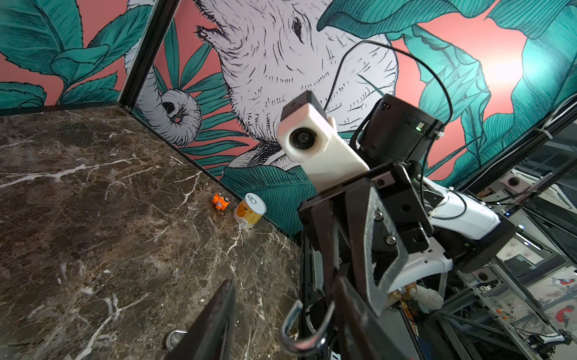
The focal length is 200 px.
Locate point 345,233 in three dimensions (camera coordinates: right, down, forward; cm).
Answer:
(4.8, 4.3, 15.3)

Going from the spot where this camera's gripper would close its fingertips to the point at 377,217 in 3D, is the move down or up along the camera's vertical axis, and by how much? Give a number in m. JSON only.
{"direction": "up", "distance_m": 0.021}

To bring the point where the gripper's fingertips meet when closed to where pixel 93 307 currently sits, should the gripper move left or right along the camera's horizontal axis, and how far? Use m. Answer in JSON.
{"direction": "left", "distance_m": 0.256}

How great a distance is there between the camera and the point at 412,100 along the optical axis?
581mm

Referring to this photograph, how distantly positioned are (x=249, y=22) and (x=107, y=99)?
47.3 centimetres

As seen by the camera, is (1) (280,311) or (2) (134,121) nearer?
(1) (280,311)

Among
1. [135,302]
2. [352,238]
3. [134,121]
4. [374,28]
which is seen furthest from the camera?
[134,121]

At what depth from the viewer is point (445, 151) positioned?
2.062 feet

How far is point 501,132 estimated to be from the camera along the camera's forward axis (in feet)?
1.95

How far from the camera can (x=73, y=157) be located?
0.40 meters

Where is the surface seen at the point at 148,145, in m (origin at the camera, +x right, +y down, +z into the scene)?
(-0.372, -0.072, 0.561)

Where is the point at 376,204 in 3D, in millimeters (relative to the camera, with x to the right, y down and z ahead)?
(69, 21, 149)

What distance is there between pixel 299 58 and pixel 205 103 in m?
0.32

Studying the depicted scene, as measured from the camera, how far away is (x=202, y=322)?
0.223 feet

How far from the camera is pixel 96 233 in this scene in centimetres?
33.7

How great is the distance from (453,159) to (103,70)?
104.3 cm

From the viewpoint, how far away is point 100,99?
584 millimetres

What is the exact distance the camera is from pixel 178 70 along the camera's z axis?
0.63 m

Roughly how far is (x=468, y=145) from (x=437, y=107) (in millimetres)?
158

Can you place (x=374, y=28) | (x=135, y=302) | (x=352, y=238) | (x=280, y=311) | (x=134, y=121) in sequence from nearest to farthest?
(x=352, y=238)
(x=135, y=302)
(x=280, y=311)
(x=374, y=28)
(x=134, y=121)

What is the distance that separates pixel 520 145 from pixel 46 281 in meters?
1.07

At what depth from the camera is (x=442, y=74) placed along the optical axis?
1.806 ft

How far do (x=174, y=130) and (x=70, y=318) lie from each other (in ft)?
1.79

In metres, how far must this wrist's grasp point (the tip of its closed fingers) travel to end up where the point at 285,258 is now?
0.55

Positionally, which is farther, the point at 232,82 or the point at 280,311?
the point at 232,82

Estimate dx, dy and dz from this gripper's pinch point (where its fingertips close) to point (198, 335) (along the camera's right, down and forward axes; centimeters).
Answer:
(-2.5, -0.4, -3.2)

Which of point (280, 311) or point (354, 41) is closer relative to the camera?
point (280, 311)
